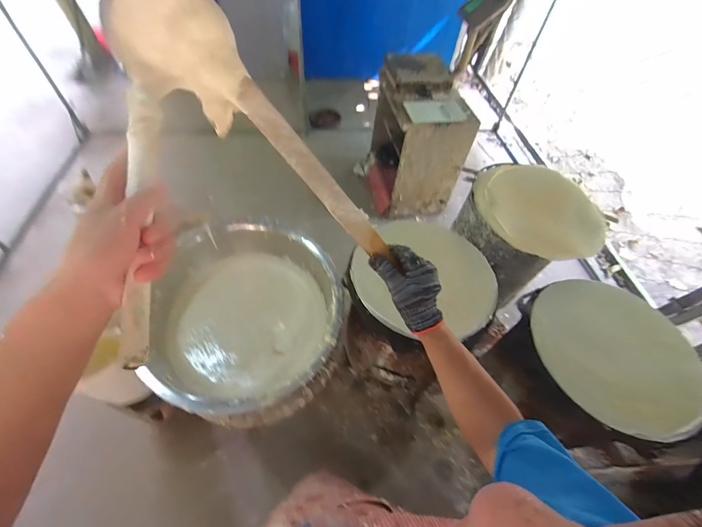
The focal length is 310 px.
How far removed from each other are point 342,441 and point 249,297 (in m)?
0.772

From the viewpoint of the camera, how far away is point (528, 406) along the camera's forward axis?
2.955ft

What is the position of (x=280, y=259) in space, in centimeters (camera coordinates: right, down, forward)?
(-23.9, -1.5, 105.4)

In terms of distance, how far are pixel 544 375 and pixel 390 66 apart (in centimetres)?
169.8

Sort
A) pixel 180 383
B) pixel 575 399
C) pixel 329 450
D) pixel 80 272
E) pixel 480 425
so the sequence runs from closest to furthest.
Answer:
pixel 80 272 < pixel 480 425 < pixel 575 399 < pixel 180 383 < pixel 329 450

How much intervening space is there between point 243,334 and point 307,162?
29.95 inches

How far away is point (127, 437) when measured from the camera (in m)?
1.243

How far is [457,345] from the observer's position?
0.430 meters

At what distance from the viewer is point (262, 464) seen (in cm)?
126.5

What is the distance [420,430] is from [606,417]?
82.5 centimetres

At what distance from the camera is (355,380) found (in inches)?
55.16

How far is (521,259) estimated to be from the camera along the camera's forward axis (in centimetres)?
103.2

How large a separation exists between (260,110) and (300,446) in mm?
1337

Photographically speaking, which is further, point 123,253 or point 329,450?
point 329,450

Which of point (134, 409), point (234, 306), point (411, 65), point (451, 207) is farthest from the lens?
point (451, 207)

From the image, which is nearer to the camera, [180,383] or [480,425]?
[480,425]

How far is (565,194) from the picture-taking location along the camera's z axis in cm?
103.4

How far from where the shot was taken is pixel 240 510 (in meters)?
1.205

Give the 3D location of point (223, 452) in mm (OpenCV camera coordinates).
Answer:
(-525, 770, 1273)

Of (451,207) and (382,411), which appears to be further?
(451,207)

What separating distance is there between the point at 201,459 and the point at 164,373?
2.377ft

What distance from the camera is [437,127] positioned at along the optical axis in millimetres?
1612

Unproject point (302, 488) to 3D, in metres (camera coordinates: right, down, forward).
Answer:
(-0.105, 0.485, 0.673)
